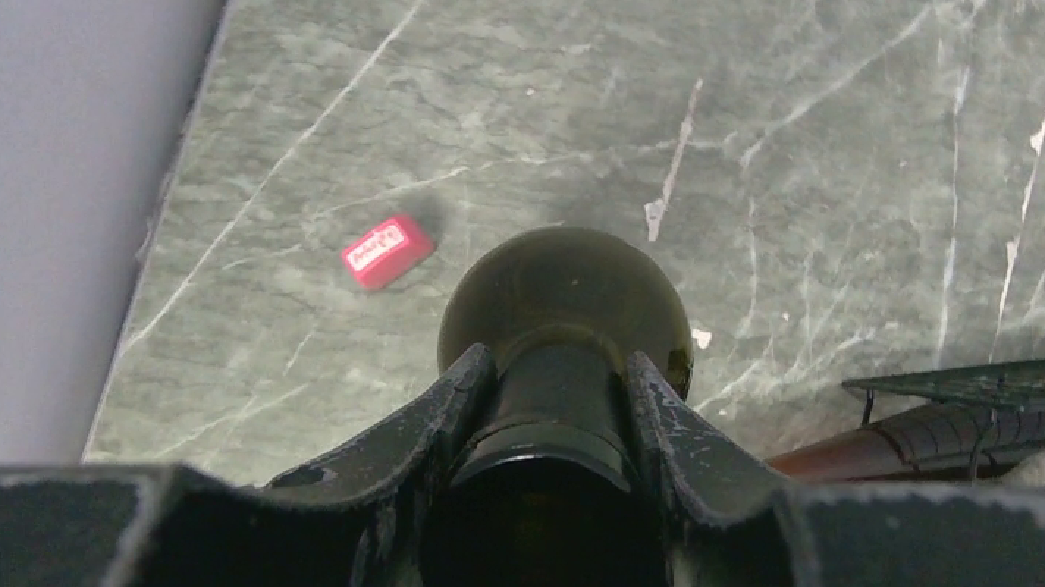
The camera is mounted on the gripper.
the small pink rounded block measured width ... 41 mm.
